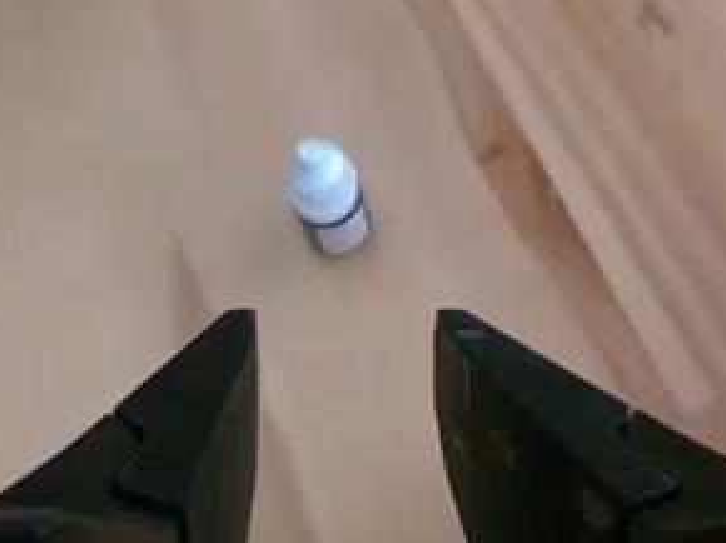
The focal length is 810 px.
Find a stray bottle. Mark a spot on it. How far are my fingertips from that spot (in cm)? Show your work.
Where the fingertips would meet: pixel (357, 342), depth ≈ 10.9 cm
Stray bottle: pixel (326, 191), depth ≈ 19.6 cm
Ahead = object depth - fingertip depth = 19.6 - 10.9 = 8.7 cm
Right of the fingertips ≈ 0.1 cm
Down from the fingertips ≈ -2.1 cm
Distance = sqrt(ahead^2 + right^2 + down^2) = sqrt(8.7^2 + 0.1^2 + (-2.1)^2) = 9.0 cm
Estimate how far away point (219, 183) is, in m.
0.246
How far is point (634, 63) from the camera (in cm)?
23.4
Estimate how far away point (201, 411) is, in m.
0.075
